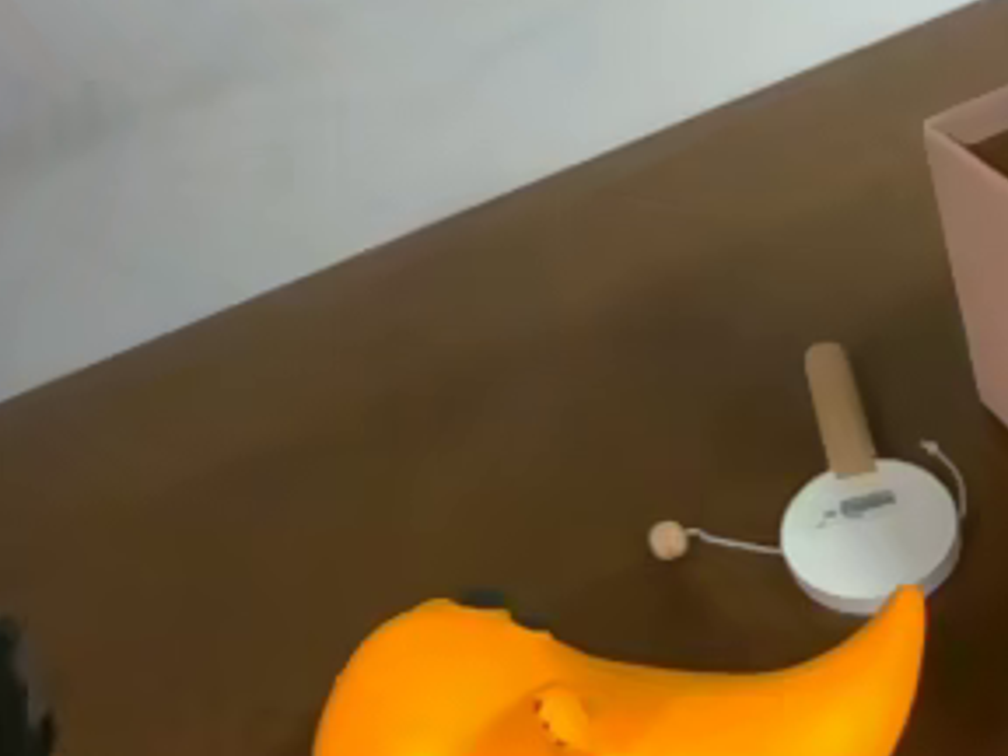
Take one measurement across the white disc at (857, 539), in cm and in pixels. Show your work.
Real span ~ 5.0 cm
Edge pixels: (790, 564), (958, 504)
Apparent span = sqrt((958 - 790)**2 + (564 - 504)**2) = 178 px
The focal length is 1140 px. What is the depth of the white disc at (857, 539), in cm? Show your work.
Distance from the camera = focal length * real span / apparent span = 1140 * 5.0 / 178 = 32.0 cm
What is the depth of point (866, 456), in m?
0.346
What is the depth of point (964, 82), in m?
0.560
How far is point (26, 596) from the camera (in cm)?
45.8
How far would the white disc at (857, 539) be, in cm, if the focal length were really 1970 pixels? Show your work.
Distance from the camera = focal length * real span / apparent span = 1970 * 5.0 / 178 = 55.3 cm
